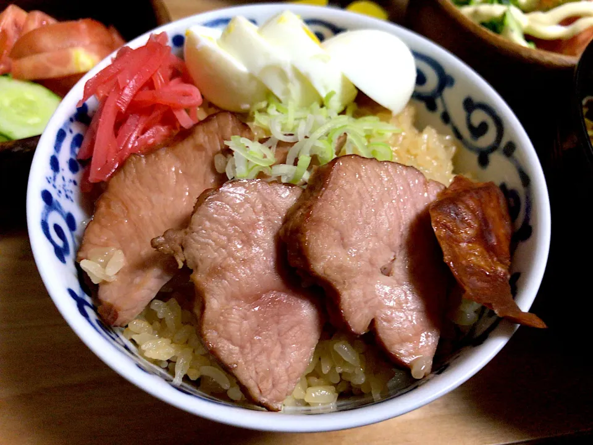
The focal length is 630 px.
The sliced roast pork at pixel <249, 287> — real length?
1: 39mm
2: 63mm
3: 16mm
4: 25mm
Answer: 2: 63mm
The sliced roast pork at pixel <249, 287> and the tomato slice at pixel <62, 37>: distance?
1: 149mm
2: 96mm
3: 62mm
4: 40mm
Answer: 1: 149mm
Please tell me the depth of the tomato slice at pixel <62, 37> as seen from the camera.
1: 258mm
2: 1210mm
3: 2623mm
4: 559mm
Answer: 1: 258mm
